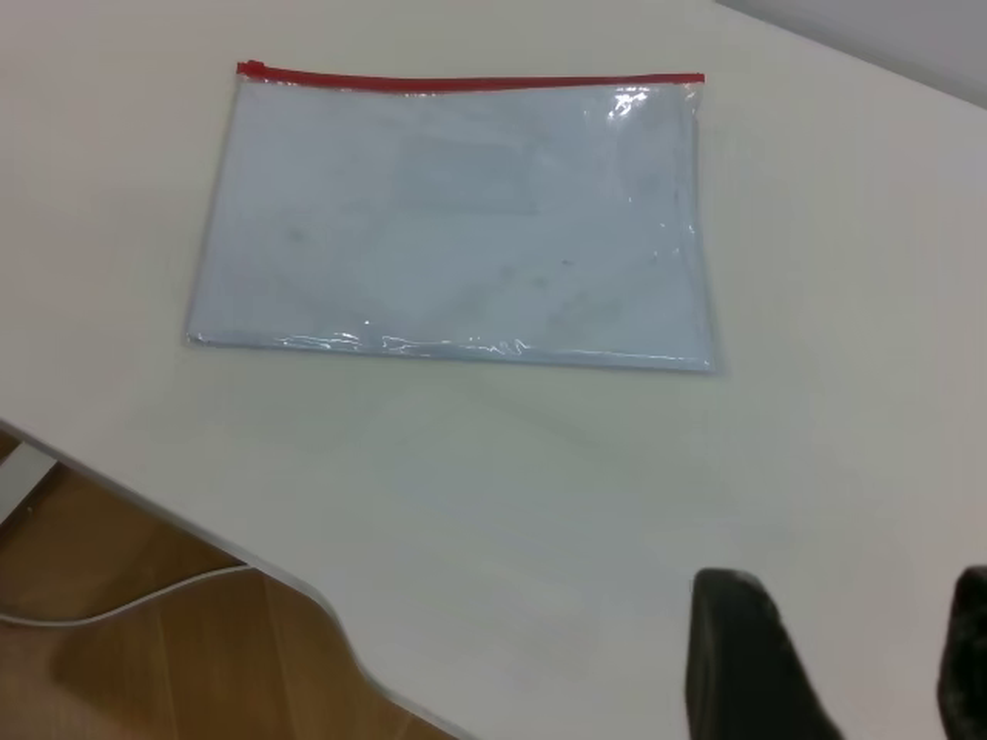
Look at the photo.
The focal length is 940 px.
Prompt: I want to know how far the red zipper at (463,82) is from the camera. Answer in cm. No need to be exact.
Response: It's about 68 cm away.

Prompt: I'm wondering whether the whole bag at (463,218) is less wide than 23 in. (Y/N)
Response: Y

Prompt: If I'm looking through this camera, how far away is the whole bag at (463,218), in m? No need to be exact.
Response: Looks like 0.61 m.

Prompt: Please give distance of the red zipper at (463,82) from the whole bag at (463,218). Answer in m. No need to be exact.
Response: About 0.13 m, straight-line.

